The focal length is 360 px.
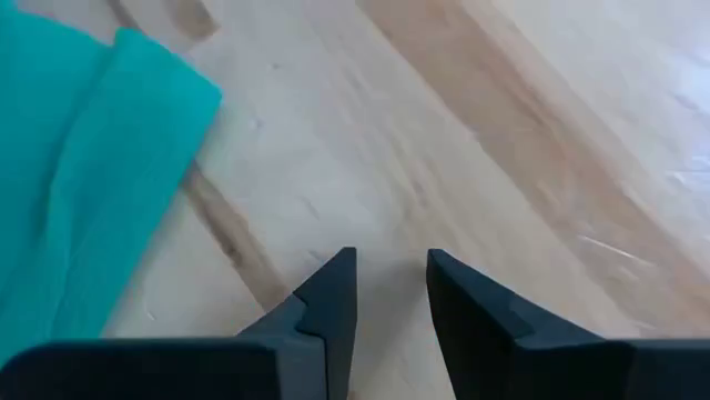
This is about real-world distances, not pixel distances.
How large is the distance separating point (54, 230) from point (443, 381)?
0.126m

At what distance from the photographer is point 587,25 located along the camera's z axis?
5.06 inches

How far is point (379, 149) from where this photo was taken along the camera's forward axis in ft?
0.391

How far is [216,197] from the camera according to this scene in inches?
4.57

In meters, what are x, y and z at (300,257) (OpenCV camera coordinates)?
(-0.019, 0.018, 0.113)

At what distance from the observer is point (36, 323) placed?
0.104 meters

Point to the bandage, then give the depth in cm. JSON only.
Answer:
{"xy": [77, 167], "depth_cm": 11.2}

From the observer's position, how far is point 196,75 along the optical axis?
4.68 inches

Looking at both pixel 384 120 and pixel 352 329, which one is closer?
pixel 352 329

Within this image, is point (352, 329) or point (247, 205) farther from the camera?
point (247, 205)

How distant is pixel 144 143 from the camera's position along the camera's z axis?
0.374ft

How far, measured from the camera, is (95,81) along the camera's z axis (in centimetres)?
11.8

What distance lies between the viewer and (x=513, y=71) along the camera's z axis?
12.5cm

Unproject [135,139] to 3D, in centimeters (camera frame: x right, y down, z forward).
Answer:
(-7.2, -2.0, 11.4)

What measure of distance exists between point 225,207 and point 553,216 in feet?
0.347

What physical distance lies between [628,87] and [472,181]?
0.066m

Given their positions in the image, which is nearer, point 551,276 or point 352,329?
point 352,329

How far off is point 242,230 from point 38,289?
6.1 centimetres
